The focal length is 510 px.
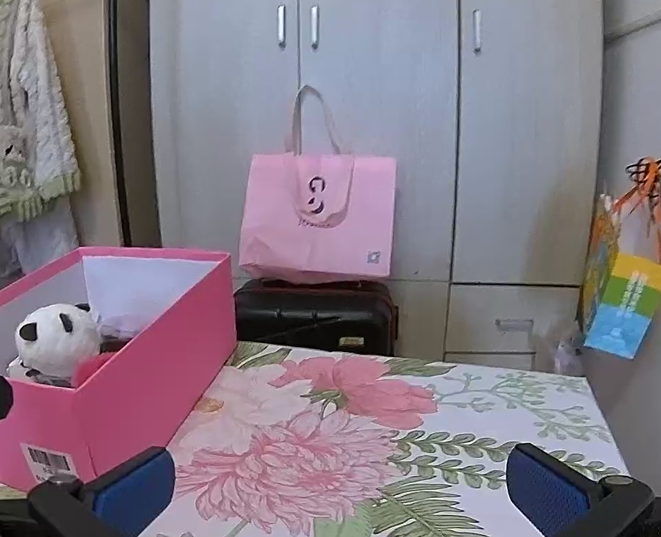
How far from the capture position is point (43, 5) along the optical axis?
1.138 metres

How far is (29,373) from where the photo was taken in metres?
0.428

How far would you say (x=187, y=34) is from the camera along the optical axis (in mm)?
1065

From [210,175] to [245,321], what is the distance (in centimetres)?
36.7

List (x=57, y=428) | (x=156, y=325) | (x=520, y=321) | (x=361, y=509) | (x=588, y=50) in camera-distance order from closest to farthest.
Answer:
(x=57, y=428)
(x=361, y=509)
(x=156, y=325)
(x=588, y=50)
(x=520, y=321)

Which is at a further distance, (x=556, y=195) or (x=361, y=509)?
(x=556, y=195)

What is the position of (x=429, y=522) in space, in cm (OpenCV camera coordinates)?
(6.8, 17.2, 31.9)

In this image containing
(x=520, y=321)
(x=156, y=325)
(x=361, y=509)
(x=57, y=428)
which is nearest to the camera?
(x=57, y=428)

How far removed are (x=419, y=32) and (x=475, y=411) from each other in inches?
34.59

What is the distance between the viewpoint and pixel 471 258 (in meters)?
1.186

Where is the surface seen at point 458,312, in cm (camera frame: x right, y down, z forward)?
(31.2, 10.3, 123.2)

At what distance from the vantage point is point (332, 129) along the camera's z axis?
1.115 metres

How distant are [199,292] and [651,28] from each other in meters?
0.986

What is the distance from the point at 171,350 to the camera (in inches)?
15.92

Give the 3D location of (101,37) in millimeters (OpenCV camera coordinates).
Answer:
(-593, -621, 1164)

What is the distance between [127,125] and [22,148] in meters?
0.302

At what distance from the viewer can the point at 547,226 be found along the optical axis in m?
1.149

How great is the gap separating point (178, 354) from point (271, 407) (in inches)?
4.00

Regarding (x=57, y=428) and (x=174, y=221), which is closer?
(x=57, y=428)

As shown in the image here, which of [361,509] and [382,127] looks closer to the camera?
[361,509]

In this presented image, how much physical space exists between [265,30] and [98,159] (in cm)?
56.8

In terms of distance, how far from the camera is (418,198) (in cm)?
115.0

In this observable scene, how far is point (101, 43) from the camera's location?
1.169 m
